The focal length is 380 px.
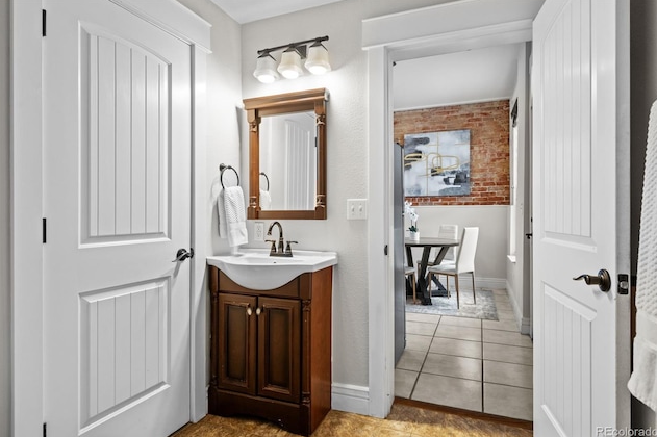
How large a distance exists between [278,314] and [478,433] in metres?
1.18

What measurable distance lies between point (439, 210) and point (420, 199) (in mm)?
343

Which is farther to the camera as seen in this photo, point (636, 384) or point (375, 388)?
point (375, 388)

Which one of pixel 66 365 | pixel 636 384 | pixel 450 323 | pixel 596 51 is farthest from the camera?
pixel 450 323

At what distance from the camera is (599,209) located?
118 cm

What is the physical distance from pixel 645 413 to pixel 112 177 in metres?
2.08

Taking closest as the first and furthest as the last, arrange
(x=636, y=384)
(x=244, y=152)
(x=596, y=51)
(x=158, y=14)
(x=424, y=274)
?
(x=636, y=384) < (x=596, y=51) < (x=158, y=14) < (x=244, y=152) < (x=424, y=274)

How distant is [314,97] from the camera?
223 cm

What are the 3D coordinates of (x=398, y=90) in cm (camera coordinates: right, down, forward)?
(91, -168, 493)

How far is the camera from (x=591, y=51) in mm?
1235

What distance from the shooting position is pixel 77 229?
1.49 metres

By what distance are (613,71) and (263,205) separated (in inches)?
73.6

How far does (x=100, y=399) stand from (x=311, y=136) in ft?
5.49

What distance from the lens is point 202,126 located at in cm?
211

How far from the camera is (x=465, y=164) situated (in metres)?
5.44

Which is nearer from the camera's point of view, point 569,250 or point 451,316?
point 569,250

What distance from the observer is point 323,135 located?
2.24 m

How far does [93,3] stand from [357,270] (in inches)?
68.5

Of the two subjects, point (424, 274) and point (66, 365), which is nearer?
point (66, 365)

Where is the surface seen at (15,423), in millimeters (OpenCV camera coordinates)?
(-1065, 699, 1286)

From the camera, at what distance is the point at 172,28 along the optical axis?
1.90m

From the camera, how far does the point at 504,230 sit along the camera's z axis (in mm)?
5247

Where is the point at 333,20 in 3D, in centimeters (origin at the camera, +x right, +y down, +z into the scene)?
(3, -117, 222)
